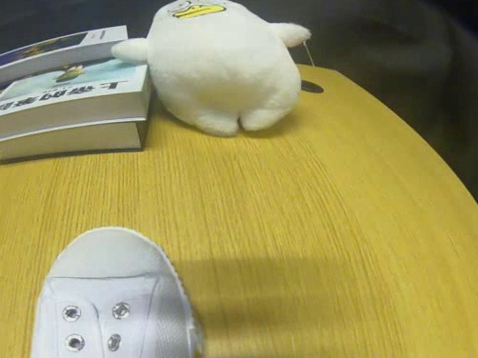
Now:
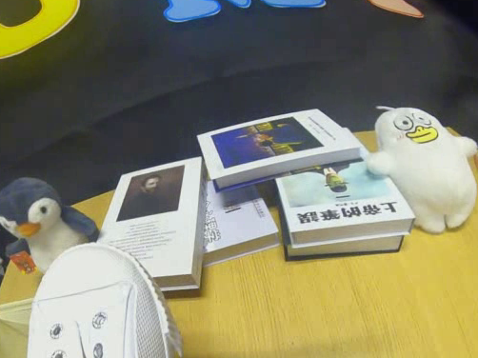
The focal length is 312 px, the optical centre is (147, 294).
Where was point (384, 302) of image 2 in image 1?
[80, 206]
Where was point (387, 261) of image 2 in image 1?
[117, 161]
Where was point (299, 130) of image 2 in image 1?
[76, 40]
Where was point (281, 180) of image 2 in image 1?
[17, 82]
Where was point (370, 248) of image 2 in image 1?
[98, 146]
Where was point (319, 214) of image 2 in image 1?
[15, 103]
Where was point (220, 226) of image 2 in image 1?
out of view
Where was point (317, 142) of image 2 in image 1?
[78, 43]
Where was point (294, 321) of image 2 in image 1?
out of view
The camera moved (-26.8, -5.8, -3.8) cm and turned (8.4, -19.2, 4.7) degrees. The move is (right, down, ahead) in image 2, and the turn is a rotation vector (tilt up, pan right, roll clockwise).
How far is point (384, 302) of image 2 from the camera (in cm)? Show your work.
In image 1: (80, 206)
Lens distortion: too large to triangulate
Depth ≈ 30.7 cm
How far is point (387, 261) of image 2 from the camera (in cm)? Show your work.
In image 1: (117, 161)
Lens distortion: too large to triangulate
Depth ≈ 32.6 cm
